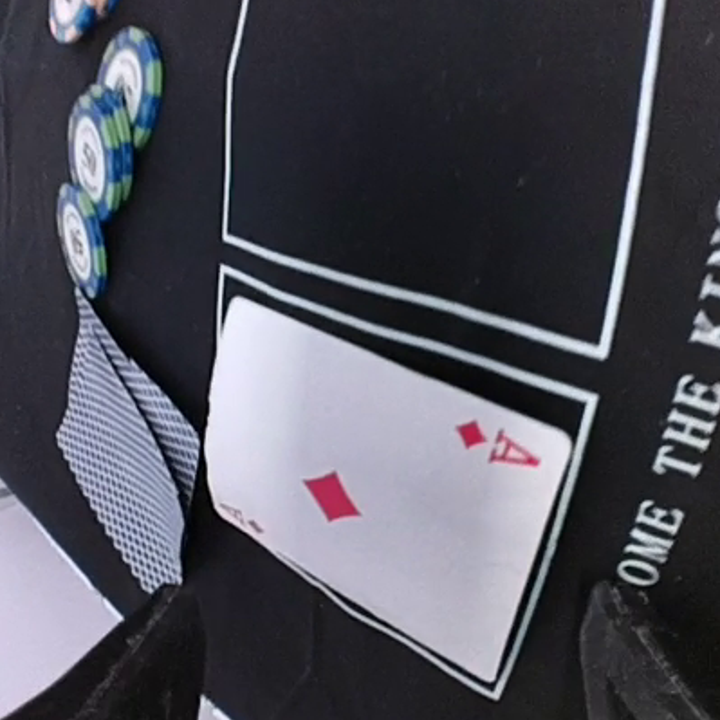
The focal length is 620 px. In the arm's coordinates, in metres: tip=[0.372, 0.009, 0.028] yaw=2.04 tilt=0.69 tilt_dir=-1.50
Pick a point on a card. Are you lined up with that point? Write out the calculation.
Card: at (390, 486)
Going straight down, the gripper lands at: (461, 562)
Gap right in the image ≈ -0.018 m
Gap up in the image ≈ 0.011 m
Image right, in the arm's axes = (cos(yaw), sin(yaw)) = (cos(2.04), sin(2.04)) = (-0.452, 0.892)
Image up, in the arm's axes = (-sin(yaw), cos(yaw)) = (-0.892, -0.452)
Move = gap right * image right + gap up * image up = -0.018 * (-0.452, 0.892) + 0.011 * (-0.892, -0.452) = (-0.002, -0.021) m
Goal = tip + move = (0.372, 0.009) + (-0.002, -0.021) = (0.370, -0.012) m
Length of the move = sqrt((-0.002)^2 + (-0.021)^2) = 0.021 m
Lined up (within 0.02 m)? 0.021 >= 0.02, so no
